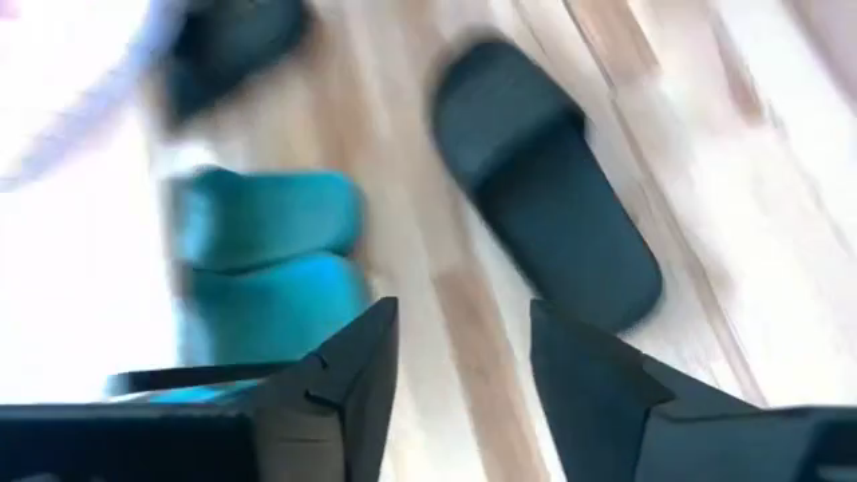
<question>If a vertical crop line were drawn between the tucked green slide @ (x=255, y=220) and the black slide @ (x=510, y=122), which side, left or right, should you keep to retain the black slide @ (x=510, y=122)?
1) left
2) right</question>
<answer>2</answer>
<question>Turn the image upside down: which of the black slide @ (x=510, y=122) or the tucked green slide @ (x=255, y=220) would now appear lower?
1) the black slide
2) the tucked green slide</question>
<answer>1</answer>
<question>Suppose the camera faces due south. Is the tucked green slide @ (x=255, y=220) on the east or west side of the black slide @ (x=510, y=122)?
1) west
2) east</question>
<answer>2</answer>
